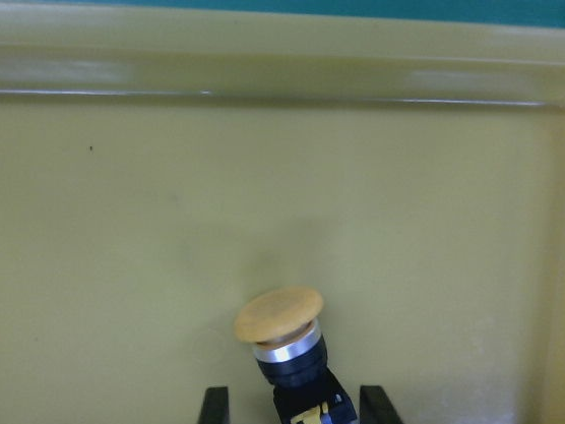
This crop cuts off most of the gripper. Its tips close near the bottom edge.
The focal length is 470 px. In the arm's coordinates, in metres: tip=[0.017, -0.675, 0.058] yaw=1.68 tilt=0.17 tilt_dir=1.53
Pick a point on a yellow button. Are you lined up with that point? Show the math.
Yellow button: at (278, 312)
Where the gripper would land: (277, 382)
Offset right in the image ≈ 0.002 m
Offset up in the image ≈ 0.027 m
Image right, in the arm's axes = (cos(yaw), sin(yaw)) = (cos(1.68), sin(1.68)) = (-0.109, 0.994)
Image up, in the arm's axes = (-sin(yaw), cos(yaw)) = (-0.994, -0.109)
Move = offset right · image right + offset up · image up = 0.002 · (-0.109, 0.994) + 0.027 · (-0.994, -0.109) = (-0.027, -0.001) m
Target = tip + move = (0.017, -0.675) + (-0.027, -0.001) = (-0.010, -0.676) m
Length of the move = √((-0.027)² + (-0.001)²) = 0.027 m
Lined up (within 0.02 m)? 0.027 ≥ 0.02, so no
